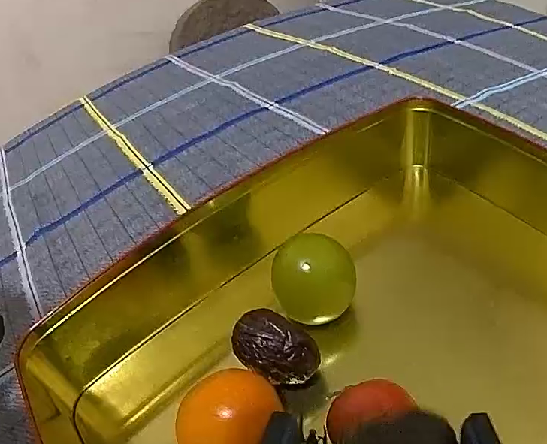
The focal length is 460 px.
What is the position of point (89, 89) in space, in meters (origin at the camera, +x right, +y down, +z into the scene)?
(-0.679, -0.494, 1.536)

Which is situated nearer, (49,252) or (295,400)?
(295,400)

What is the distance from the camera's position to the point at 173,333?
20.6cm

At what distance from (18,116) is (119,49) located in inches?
16.60

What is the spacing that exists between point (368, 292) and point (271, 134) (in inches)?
6.44

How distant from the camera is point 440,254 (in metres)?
0.211

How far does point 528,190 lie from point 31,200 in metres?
0.350

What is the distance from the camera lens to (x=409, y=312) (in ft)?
0.624

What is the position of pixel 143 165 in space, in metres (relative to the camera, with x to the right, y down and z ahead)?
(-0.097, -0.044, 0.334)

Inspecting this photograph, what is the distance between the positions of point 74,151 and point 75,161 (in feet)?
0.073

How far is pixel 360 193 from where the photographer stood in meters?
0.251

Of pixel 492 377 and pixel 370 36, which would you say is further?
pixel 370 36

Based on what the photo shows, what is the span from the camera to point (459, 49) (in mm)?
410

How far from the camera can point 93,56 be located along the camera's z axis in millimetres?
1482

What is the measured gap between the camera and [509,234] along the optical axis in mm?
211

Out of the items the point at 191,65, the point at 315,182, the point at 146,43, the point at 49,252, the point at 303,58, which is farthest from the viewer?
the point at 146,43

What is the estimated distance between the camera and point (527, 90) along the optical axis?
0.332 metres

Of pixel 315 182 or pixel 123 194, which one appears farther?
pixel 123 194

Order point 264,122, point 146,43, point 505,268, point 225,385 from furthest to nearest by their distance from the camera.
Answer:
point 146,43 → point 264,122 → point 505,268 → point 225,385

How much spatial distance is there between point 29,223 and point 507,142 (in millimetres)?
321

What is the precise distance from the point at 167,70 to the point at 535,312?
0.440m

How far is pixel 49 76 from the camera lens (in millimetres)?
1437

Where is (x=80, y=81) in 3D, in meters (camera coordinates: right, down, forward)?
(-0.704, -0.516, 1.502)
